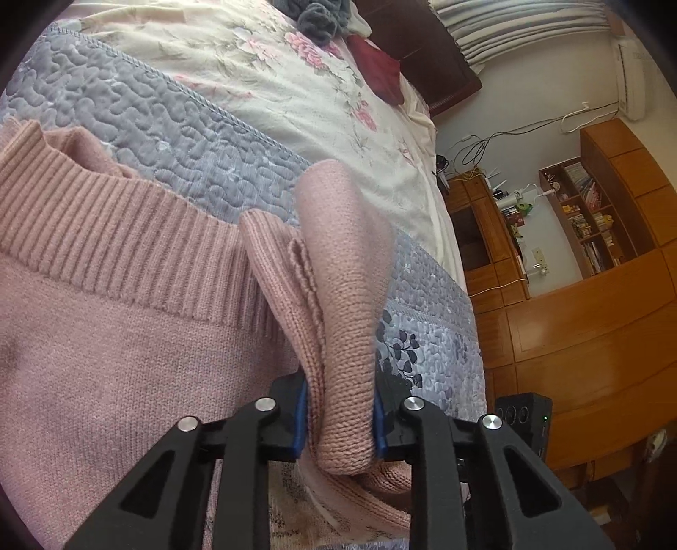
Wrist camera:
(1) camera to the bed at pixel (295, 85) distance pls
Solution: approx. 36.8 centimeters
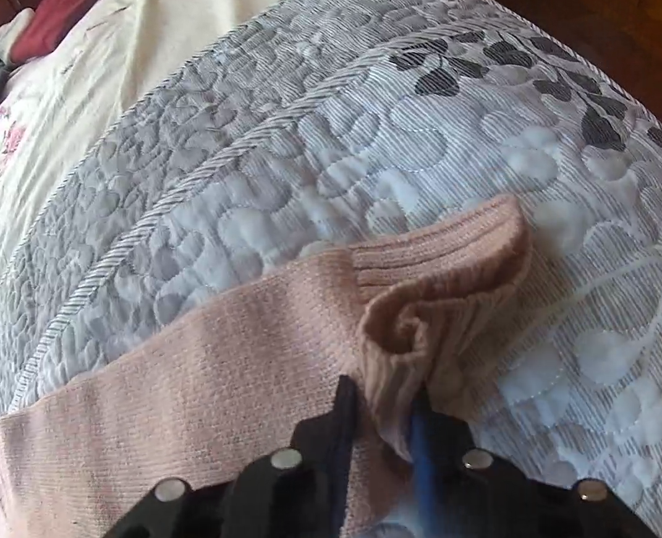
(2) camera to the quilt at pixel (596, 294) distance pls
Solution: approx. 10.0 centimeters
